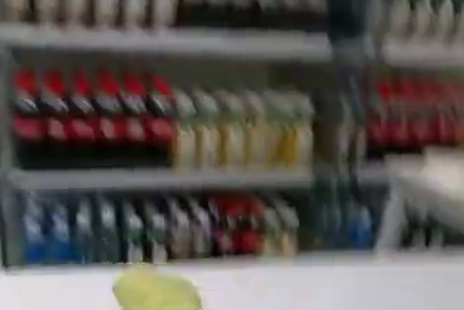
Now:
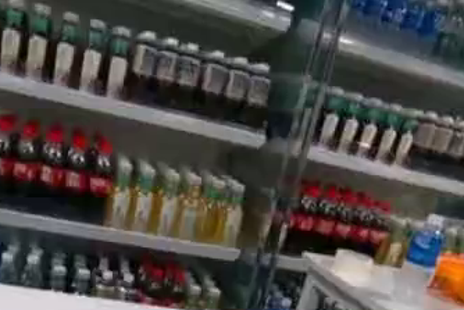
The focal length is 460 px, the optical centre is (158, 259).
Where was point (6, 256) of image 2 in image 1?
[80, 218]
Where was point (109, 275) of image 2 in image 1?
[184, 222]
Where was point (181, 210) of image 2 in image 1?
[248, 139]
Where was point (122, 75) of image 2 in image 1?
[170, 4]
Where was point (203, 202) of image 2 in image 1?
[270, 125]
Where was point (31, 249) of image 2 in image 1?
[103, 206]
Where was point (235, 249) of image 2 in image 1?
[310, 171]
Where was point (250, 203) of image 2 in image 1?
[321, 117]
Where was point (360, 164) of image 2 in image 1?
[439, 51]
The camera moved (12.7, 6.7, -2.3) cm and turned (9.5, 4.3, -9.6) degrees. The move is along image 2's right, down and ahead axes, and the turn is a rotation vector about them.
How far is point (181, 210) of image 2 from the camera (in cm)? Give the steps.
Match in image 1: (248, 139)
Lens distortion: small
With the camera's turn undone = (248, 139) rotated by (-9.5, -4.3, 9.6) degrees = (223, 232)
Shift in x = 223 - 181 = 42 px
Pixels from centre = 223 - 158 = 65 px
Depth = (focal length * move right - pixels from centre * move ahead) / shift = (460 * 12.7 - 65 * (-2.3)) / 42 = (5842 - (-149.5)) / 42 = 5991.5 / 42 = 142.7 cm
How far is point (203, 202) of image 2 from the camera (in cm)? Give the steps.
Match in image 1: (270, 125)
Lens distortion: small
With the camera's turn undone = (270, 125) rotated by (-9.5, -4.3, 9.6) degrees = (245, 222)
Shift in x = 245 - 203 = 42 px
Pixels from centre = 245 - 158 = 87 px
Depth = (focal length * move right - pixels from centre * move ahead) / shift = (460 * 12.7 - 87 * (-2.3)) / 42 = (5842 - (-200.1)) / 42 = 6042.1 / 42 = 143.9 cm
